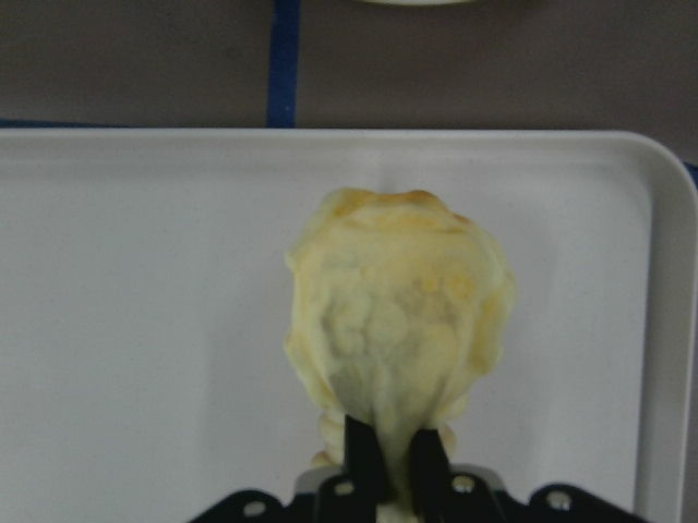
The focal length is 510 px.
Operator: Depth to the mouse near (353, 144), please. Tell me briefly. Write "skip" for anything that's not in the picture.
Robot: skip
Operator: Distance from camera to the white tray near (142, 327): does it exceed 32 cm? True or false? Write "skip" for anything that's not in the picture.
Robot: False
